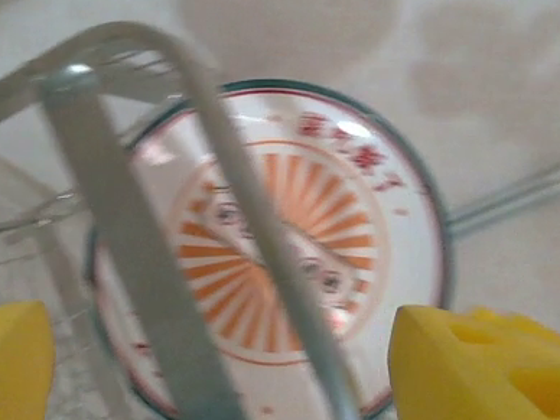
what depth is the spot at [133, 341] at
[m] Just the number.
0.27
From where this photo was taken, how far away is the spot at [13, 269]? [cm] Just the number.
61
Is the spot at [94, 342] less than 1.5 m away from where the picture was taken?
yes
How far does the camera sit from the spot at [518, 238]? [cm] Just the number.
89
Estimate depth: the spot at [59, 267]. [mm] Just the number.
654
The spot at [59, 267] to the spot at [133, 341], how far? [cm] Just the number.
43
